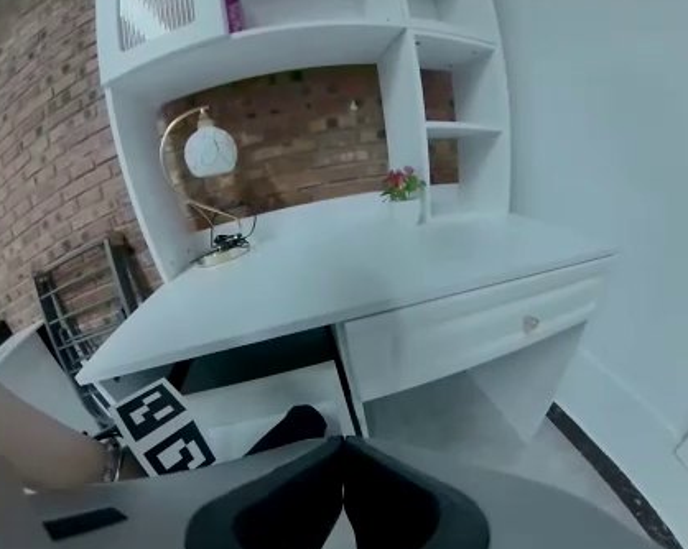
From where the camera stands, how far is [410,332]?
1.075 feet

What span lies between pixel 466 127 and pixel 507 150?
157 millimetres

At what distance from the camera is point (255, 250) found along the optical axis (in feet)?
2.148

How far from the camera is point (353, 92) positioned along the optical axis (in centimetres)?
77.0

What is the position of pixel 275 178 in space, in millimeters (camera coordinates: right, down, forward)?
(-224, -323, 812)

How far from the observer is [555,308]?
38.5 centimetres

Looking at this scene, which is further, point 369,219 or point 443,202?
point 443,202

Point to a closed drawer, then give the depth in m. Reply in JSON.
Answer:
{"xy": [481, 329], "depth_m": 0.357}

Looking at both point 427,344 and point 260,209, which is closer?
point 427,344

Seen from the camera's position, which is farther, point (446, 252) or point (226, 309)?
point (446, 252)

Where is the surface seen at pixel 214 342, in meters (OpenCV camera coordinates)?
(-0.159, 0.079, 0.278)

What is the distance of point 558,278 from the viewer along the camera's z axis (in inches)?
14.39

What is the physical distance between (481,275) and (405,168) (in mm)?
375

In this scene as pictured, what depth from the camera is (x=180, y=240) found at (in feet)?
2.169

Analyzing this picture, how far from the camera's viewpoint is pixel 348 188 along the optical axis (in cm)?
87.7

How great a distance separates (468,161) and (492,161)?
11.7 cm

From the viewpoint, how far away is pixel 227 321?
318 mm

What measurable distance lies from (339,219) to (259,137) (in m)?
0.375
